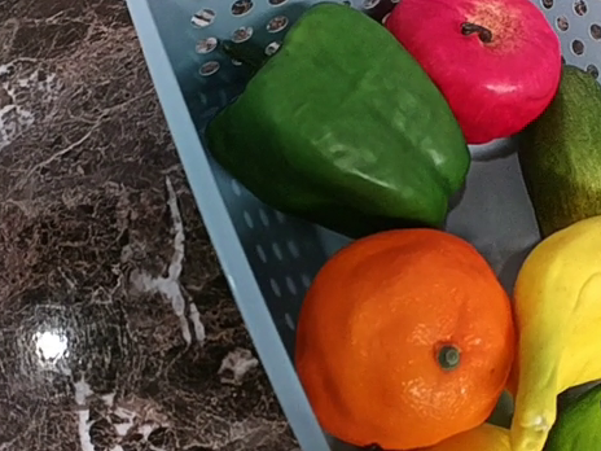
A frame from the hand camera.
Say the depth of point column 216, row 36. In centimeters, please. 15.2
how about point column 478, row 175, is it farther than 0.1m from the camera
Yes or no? yes
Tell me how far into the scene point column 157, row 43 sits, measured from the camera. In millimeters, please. 106
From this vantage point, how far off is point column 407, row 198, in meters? 0.140
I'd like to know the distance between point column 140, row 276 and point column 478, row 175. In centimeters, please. 16.3
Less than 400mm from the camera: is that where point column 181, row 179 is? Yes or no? yes
